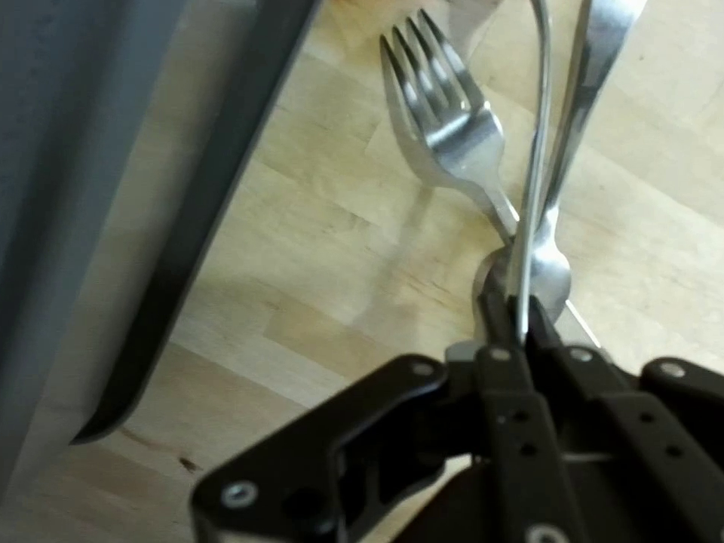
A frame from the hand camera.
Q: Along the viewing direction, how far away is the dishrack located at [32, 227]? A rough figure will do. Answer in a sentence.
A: The camera depth at the dishrack located at [32, 227] is 10 centimetres.
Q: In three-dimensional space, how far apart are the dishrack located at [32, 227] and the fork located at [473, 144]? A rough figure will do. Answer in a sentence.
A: The distance separating the dishrack located at [32, 227] and the fork located at [473, 144] is roughly 15 centimetres.
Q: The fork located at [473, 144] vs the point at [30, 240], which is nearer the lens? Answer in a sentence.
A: Between the fork located at [473, 144] and the point at [30, 240], the one that comes first in depth is the point at [30, 240].
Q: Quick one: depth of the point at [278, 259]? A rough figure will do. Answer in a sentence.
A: Looking through the camera, the point at [278, 259] is about 24 centimetres away.
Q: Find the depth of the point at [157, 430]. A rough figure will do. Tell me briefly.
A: The point at [157, 430] is at a depth of 27 centimetres.
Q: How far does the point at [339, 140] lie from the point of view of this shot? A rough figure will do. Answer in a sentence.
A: From the lens, the point at [339, 140] is about 22 centimetres away.
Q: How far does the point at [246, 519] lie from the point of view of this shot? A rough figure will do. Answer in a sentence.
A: In this image, the depth of the point at [246, 519] is roughly 8 centimetres.
